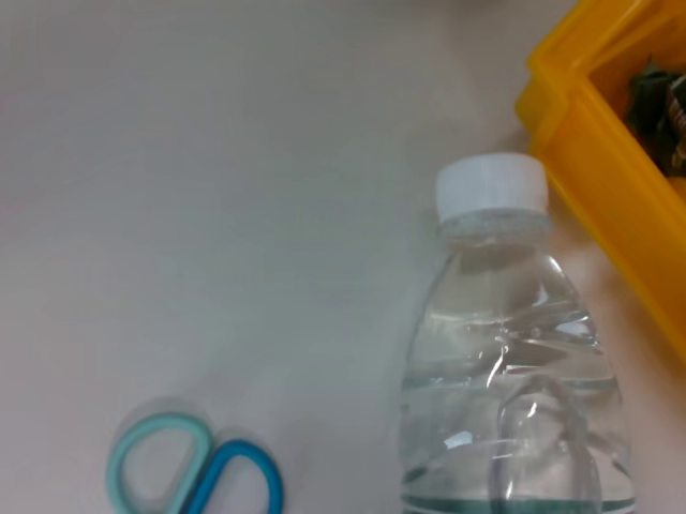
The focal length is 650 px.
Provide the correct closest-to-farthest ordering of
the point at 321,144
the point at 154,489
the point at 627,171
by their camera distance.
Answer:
1. the point at 627,171
2. the point at 154,489
3. the point at 321,144

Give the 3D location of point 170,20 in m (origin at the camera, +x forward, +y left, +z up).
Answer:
(0.233, 0.064, 0.085)

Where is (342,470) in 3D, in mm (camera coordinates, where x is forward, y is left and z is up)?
(202, 2, -66)

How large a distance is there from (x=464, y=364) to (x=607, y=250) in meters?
0.055

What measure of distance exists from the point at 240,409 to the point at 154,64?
123mm

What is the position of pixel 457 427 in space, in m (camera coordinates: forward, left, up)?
(0.189, -0.031, -0.049)

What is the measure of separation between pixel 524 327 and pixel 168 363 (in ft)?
0.362

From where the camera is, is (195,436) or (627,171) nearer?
(627,171)

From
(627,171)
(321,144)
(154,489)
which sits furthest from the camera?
(321,144)

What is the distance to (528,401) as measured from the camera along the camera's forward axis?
0.182 meters

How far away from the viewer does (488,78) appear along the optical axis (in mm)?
235

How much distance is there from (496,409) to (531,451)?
0.014 meters

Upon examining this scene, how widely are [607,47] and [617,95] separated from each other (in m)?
0.048

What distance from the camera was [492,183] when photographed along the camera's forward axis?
0.620ft

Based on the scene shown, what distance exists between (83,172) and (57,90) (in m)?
0.032

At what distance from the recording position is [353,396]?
207 mm

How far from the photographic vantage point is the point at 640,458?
0.208 m

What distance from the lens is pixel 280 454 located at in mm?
202

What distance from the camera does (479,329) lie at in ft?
0.639

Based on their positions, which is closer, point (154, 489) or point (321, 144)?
point (154, 489)

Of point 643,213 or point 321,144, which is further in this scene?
point 321,144

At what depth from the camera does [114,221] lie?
216mm

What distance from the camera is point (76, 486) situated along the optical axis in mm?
197
